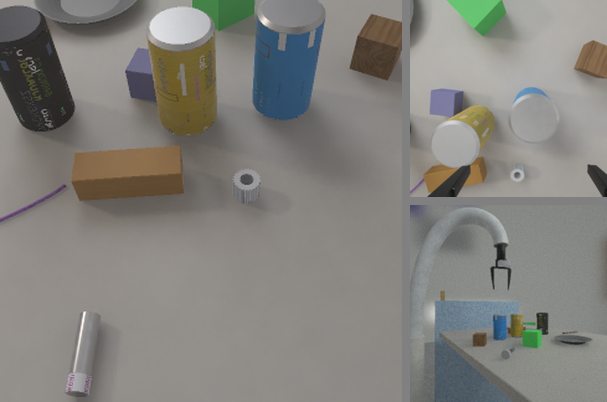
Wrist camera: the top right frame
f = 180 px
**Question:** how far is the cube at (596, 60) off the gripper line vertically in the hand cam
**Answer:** Moving 8.1 centimetres up aligns it.

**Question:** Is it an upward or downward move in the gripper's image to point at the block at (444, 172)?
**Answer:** I'd say down.

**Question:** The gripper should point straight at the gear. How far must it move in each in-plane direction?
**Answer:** 2.0 centimetres to the left and 14.0 centimetres down, roughly.

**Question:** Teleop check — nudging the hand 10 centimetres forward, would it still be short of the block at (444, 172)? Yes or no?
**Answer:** Yes.

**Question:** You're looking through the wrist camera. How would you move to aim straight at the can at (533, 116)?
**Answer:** Approximately 0.6 centimetres to the right and 0.4 centimetres up.

